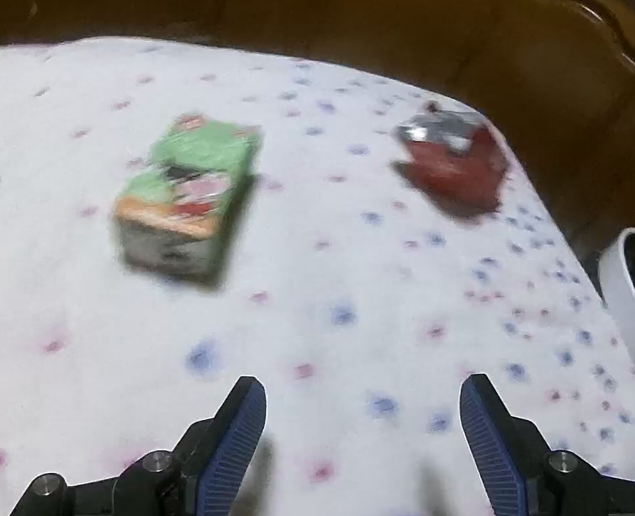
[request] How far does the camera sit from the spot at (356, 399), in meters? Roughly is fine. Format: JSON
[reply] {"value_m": 0.16}
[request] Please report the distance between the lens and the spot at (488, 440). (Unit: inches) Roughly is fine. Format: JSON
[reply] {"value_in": 3}
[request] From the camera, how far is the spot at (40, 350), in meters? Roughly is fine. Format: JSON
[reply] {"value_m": 0.14}
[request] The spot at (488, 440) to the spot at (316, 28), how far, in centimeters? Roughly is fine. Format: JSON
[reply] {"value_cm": 112}
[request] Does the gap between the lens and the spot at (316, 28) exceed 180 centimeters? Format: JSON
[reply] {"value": false}
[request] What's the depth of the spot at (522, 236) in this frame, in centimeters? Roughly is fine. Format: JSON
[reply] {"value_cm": 27}
